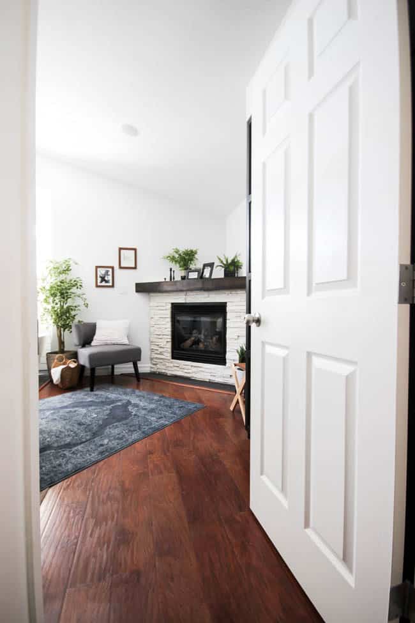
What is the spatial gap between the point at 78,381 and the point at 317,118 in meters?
3.64

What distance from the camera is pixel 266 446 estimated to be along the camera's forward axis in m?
1.19

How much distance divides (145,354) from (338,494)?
12.6ft

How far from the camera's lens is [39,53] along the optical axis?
2195mm

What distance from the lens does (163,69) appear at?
213 centimetres

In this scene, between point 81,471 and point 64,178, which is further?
point 64,178

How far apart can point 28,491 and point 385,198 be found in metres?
1.00

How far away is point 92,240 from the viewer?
423cm

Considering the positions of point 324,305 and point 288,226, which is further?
point 288,226

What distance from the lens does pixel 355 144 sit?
2.40ft

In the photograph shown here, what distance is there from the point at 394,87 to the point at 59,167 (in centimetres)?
456

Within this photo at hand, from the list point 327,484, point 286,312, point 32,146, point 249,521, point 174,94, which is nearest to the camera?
point 32,146

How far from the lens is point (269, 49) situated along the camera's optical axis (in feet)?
3.82

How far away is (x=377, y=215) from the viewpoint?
0.66 meters

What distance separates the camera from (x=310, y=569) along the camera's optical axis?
2.91 ft

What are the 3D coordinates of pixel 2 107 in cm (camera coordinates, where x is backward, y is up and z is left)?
(-56, 40, 40)

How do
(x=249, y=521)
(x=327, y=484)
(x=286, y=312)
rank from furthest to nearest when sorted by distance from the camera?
(x=249, y=521), (x=286, y=312), (x=327, y=484)

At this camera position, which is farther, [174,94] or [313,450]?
[174,94]

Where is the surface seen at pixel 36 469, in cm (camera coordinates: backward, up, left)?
(-64, -35, 38)

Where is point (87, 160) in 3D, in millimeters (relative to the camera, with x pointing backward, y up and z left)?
(-3883, 2038, 1628)

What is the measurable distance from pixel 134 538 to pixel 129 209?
13.6ft

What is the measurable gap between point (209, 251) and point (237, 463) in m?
3.42

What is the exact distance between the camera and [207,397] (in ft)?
10.3
